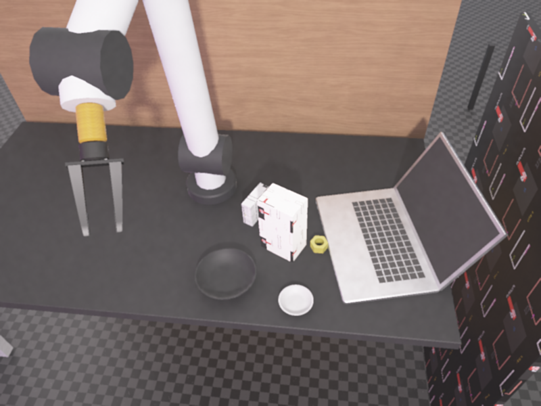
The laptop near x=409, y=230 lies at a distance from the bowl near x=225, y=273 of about 48.2 cm.
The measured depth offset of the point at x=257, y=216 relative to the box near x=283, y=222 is 18.0 cm.
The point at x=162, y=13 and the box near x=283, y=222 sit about 49.4 cm from each other.
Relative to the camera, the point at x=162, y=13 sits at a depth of 82.3 cm.
